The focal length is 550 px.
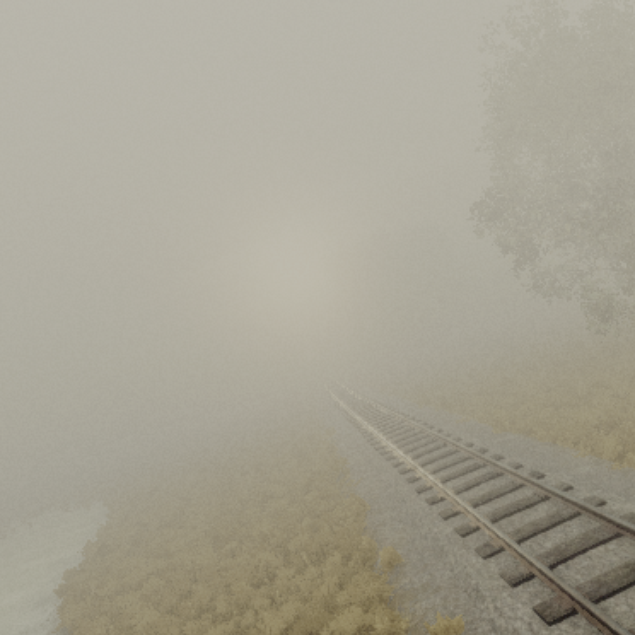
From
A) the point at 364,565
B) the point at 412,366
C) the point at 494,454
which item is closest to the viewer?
the point at 364,565

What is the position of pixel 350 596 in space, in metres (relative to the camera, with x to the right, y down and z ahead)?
(0.75, 5.51, 10.88)

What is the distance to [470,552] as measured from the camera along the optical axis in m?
9.64

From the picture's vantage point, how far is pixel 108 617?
1535 centimetres

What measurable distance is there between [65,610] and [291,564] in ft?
23.6

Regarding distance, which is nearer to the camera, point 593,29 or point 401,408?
point 593,29

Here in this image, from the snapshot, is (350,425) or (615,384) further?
(350,425)

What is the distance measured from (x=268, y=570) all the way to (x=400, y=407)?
717 inches

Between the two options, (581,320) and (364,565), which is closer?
(364,565)

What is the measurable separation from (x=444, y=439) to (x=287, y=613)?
8814mm

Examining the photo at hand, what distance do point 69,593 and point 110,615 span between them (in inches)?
158

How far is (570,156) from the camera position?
91.2ft

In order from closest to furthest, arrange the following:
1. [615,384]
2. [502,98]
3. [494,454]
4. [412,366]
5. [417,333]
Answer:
[494,454]
[615,384]
[502,98]
[412,366]
[417,333]

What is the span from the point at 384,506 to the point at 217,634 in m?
5.26

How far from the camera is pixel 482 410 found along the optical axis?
75.1ft

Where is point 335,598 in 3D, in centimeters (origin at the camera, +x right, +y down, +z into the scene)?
(45, 552, 1088)

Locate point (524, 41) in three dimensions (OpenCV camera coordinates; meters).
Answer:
(9.52, -12.51, 23.47)
